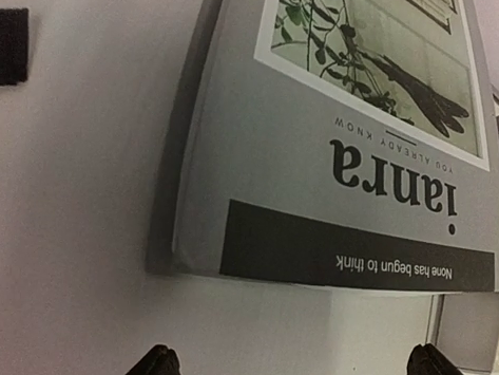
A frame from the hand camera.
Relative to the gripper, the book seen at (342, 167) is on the right.
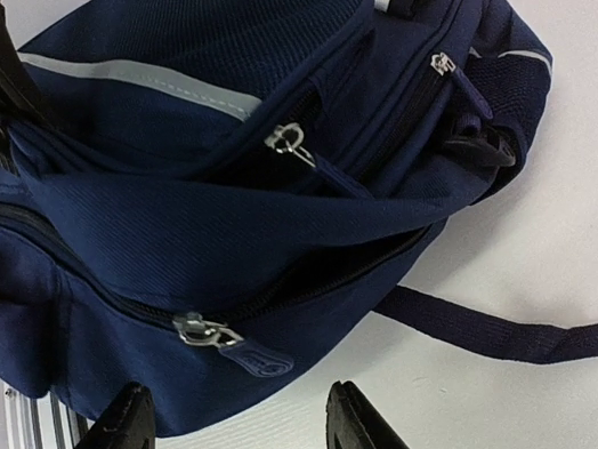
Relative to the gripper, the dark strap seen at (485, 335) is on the right.
